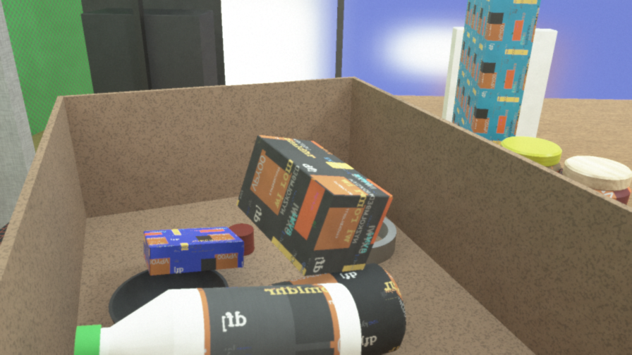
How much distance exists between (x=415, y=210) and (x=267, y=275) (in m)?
0.20

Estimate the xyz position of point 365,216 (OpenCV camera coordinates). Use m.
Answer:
(0.040, 0.031, 0.395)

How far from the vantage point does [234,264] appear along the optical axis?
49.6 cm

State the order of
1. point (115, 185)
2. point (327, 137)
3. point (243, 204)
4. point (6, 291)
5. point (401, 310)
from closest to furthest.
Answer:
point (6, 291) → point (401, 310) → point (243, 204) → point (115, 185) → point (327, 137)

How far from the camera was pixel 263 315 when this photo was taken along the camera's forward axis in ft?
0.99

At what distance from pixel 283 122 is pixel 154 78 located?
7.068 ft

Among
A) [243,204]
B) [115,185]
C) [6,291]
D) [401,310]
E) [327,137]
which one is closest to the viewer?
[6,291]

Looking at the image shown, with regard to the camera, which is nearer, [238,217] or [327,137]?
[238,217]

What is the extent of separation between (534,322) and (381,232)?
0.22 metres

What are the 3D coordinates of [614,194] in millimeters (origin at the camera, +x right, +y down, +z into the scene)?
(290, 17, 477)

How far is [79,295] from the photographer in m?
0.51

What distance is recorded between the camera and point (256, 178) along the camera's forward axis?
0.44 meters

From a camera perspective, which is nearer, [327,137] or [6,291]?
[6,291]

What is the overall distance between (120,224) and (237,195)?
168mm

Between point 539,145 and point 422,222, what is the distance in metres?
0.16

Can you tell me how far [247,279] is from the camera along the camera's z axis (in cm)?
54.1

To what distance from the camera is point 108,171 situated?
652 millimetres

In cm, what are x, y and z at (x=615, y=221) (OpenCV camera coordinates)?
(21.4, 3.1, 35.1)

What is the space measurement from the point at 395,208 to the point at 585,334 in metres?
0.30

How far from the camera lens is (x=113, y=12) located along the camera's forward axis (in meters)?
2.61

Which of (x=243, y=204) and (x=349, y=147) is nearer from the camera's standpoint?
(x=243, y=204)

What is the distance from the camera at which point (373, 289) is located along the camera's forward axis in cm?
40.6

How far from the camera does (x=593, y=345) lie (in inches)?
15.06
